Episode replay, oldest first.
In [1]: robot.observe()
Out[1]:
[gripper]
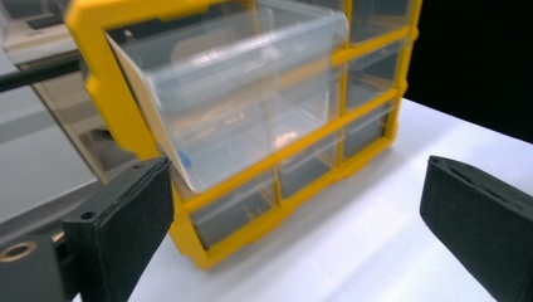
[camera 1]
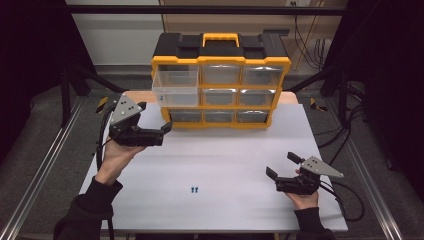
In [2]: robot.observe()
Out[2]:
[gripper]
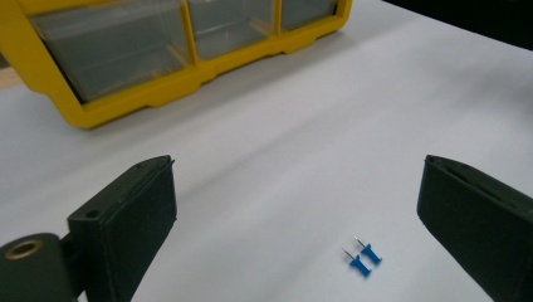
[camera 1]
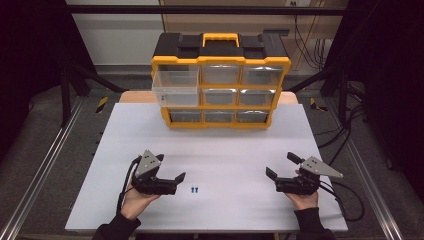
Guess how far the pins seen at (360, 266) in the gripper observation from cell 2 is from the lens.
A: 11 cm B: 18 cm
B
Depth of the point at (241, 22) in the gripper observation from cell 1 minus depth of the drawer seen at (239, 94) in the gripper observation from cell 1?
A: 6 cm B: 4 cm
B
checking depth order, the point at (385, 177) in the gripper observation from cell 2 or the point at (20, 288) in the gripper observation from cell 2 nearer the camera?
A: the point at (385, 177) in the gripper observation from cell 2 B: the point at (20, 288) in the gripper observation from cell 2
B
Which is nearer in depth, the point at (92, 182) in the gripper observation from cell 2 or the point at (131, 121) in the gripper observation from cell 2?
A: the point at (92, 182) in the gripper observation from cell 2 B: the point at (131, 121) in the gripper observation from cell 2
A
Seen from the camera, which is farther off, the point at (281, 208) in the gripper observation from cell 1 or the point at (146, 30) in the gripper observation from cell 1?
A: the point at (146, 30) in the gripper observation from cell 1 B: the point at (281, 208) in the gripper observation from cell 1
B
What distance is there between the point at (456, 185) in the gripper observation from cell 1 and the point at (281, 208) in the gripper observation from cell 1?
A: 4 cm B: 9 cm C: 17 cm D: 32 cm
D
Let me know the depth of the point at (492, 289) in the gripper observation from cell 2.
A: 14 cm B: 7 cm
B
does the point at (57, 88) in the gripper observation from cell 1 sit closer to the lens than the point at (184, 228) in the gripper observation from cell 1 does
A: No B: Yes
A
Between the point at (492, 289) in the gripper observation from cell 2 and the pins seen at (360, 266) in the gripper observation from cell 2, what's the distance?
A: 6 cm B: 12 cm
B
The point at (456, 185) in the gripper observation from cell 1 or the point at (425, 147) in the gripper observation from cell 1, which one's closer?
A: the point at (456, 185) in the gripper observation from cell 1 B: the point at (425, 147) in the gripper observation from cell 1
A
